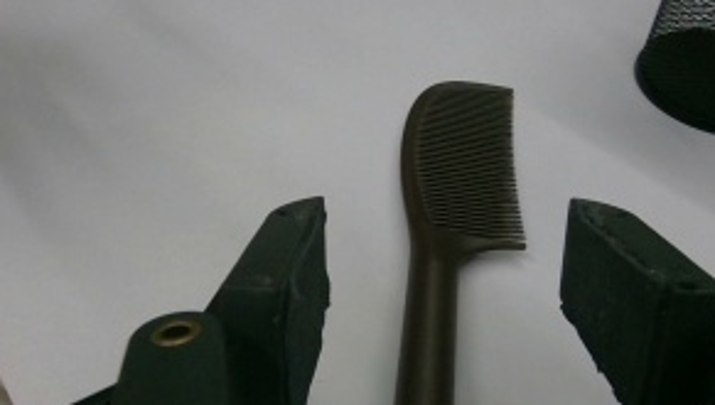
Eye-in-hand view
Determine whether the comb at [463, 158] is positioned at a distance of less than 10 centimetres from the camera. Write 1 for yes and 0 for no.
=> 0
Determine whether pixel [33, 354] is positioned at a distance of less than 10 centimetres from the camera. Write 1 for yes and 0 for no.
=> 0
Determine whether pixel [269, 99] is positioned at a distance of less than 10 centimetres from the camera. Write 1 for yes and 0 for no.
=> 0
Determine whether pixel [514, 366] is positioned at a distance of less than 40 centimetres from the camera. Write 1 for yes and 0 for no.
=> 1
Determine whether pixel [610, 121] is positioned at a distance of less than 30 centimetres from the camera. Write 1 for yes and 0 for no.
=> 1
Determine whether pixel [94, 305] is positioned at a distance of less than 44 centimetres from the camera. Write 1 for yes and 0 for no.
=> 1
